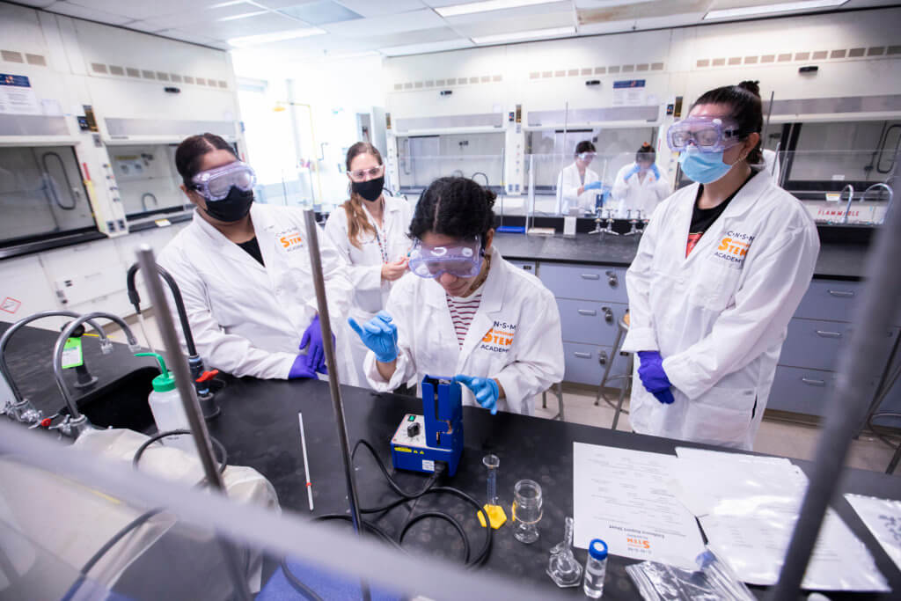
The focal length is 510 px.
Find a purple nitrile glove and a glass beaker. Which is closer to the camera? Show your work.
Purple nitrile glove: pixel (654, 376), depth ≈ 131.1 cm
Glass beaker: pixel (526, 510), depth ≈ 79.6 cm
Comparison: 79.6 < 131.1
Answer: glass beaker
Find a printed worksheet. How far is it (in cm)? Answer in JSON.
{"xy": [632, 505], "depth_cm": 83.4}
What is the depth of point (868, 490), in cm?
83.4
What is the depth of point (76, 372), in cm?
119.7
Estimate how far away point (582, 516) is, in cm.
81.8
